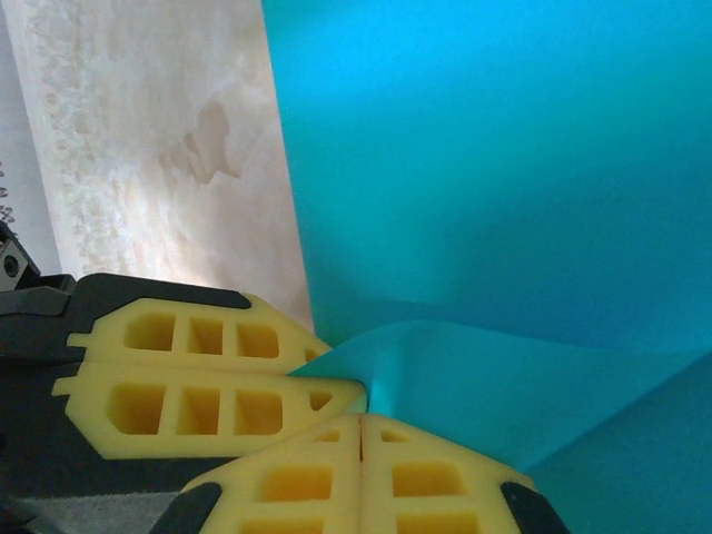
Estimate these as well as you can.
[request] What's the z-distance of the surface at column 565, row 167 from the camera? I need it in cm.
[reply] 6.7
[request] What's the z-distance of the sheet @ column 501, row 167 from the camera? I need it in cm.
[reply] 7.4
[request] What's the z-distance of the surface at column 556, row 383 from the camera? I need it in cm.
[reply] 7.3
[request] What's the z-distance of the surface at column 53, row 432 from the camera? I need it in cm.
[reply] 7.6
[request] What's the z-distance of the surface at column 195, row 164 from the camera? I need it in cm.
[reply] 17.0
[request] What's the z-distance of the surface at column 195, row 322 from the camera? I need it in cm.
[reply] 10.5
